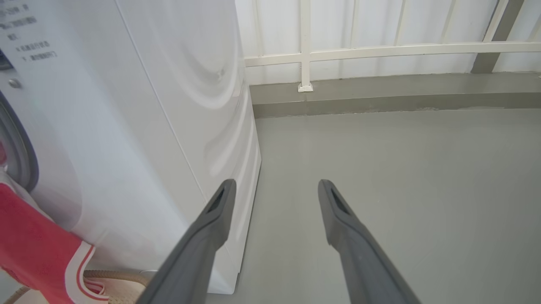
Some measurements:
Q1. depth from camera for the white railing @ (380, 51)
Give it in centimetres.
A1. 86.1 cm

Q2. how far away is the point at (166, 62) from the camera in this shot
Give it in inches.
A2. 8.1 in

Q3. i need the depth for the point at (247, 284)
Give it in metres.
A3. 0.426 m

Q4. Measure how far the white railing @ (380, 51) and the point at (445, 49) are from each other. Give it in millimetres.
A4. 274 mm

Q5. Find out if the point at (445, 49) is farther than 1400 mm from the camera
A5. nope

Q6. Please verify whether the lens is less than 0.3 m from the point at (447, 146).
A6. nope

